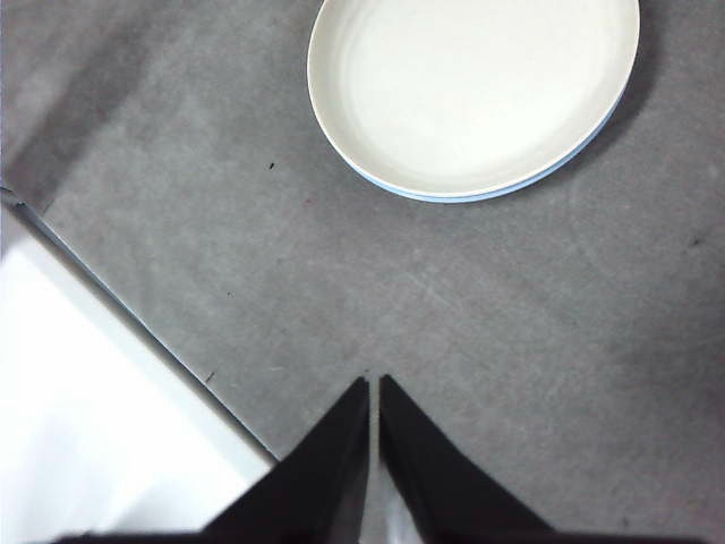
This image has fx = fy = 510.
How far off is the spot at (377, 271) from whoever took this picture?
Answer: 33.8 cm
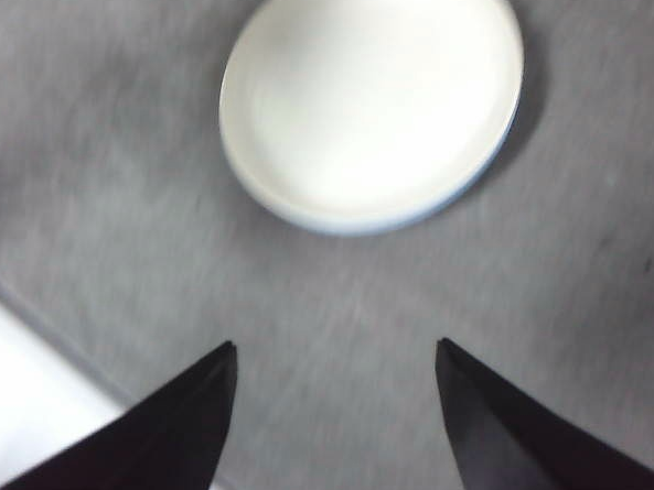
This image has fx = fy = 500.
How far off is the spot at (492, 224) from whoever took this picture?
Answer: 30.5 cm
